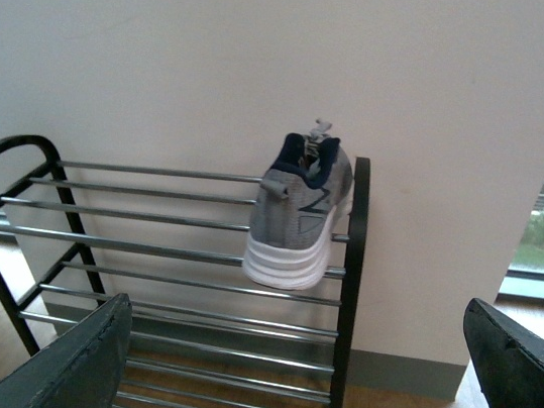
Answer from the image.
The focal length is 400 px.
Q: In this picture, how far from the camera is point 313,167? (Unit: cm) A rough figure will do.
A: 41 centimeters
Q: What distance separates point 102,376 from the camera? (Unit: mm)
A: 82 millimeters
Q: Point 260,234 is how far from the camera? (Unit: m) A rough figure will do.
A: 0.39 meters
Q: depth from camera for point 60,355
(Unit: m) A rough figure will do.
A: 0.07 meters
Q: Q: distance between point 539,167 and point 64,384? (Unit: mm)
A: 618 millimeters
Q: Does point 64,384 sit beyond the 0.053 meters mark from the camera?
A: yes
